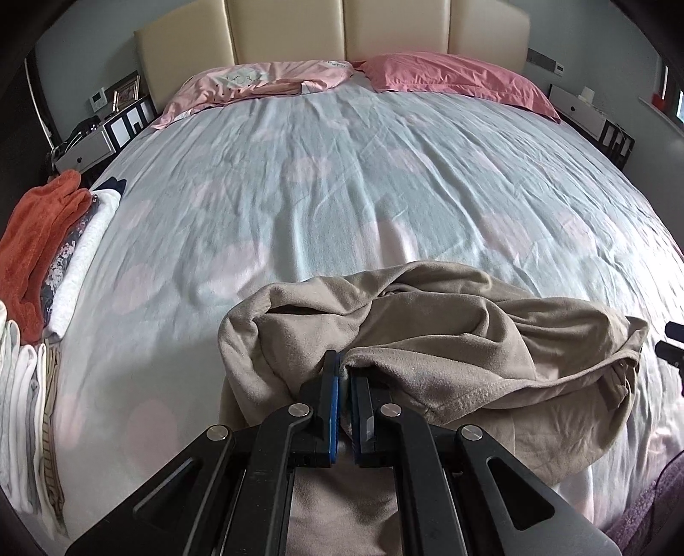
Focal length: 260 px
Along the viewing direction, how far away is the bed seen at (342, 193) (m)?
That's 0.303 m.
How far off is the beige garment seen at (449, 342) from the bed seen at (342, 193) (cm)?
Roughly 23.5 cm in a straight line.
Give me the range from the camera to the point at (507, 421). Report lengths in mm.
That's 135 mm.
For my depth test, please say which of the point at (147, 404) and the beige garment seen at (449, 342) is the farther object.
The point at (147, 404) lies farther out.
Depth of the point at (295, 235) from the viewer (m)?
0.265 m.
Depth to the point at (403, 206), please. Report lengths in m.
Looks like 0.283 m.
